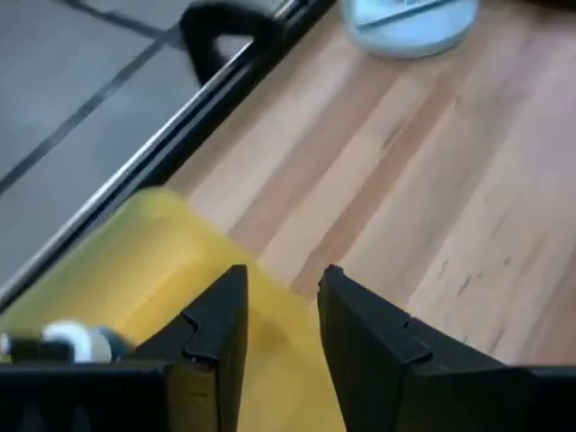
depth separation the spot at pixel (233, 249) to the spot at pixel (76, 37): 1694 millimeters
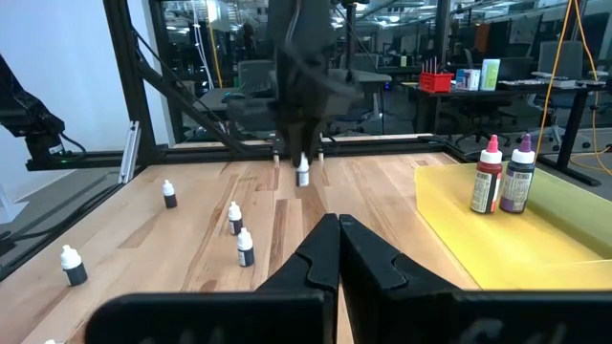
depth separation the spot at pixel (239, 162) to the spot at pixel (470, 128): 2420 millimeters
